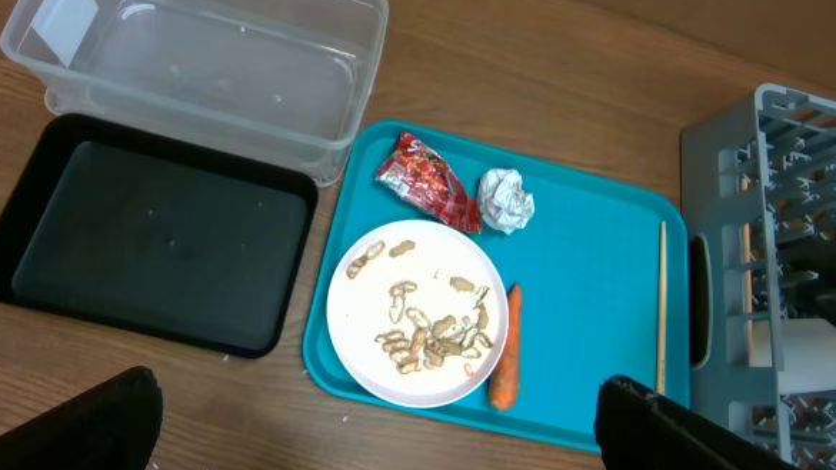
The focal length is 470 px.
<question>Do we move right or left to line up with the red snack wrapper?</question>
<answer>Right for the red snack wrapper.</answer>
